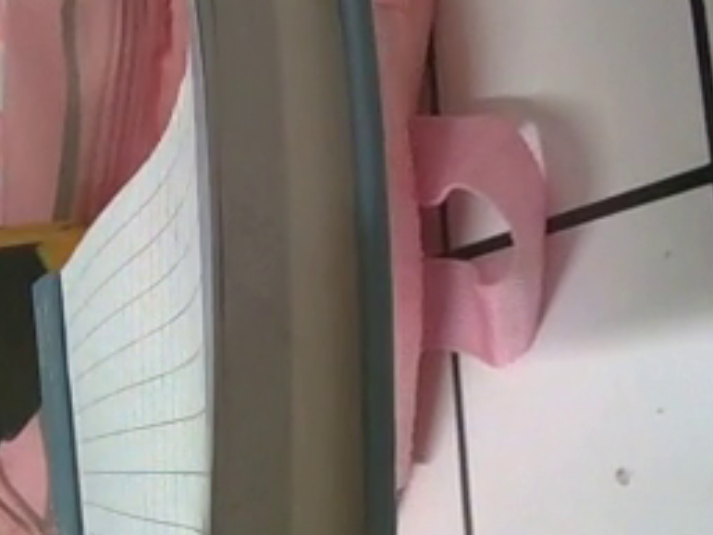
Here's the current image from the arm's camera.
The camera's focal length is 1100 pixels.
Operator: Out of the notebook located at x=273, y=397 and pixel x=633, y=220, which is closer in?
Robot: notebook located at x=273, y=397
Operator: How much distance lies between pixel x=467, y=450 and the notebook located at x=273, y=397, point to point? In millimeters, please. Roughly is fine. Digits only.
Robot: 232
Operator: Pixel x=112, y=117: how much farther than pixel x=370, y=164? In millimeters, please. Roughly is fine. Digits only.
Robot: 281
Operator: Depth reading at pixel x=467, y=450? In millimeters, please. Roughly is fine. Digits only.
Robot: 295
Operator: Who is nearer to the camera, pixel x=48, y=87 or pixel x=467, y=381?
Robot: pixel x=467, y=381
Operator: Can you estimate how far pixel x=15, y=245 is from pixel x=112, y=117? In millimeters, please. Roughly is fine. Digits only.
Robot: 65
